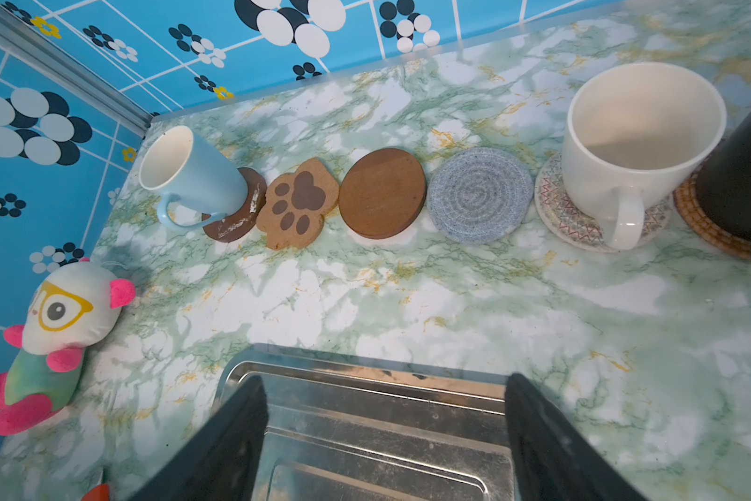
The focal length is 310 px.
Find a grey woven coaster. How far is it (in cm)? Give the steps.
Location: (482, 187)
Opposite edges: (460, 242), (497, 149)
Size in the image = √((497 − 460)² + (242 − 149)²) = 100 px
Real size ≈ 10.6 cm
Depth = focal length × real size ÷ size in the image = 310 × 10.6 ÷ 100 = 32.9 cm
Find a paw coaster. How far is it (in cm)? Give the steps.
Location: (301, 197)
Opposite edges: (266, 233), (334, 177)
Size in the image = √((334 − 266)² + (233 − 177)²) = 88 px
Real size ≈ 11.6 cm
Depth = focal length × real size ÷ size in the image = 310 × 11.6 ÷ 88 = 40.9 cm
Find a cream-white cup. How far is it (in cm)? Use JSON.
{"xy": [648, 115], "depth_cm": 24.0}
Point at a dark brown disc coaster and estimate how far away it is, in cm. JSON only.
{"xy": [226, 230], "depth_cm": 44.9}
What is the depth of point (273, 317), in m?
0.375
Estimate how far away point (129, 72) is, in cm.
61.7
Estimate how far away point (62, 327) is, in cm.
40.9
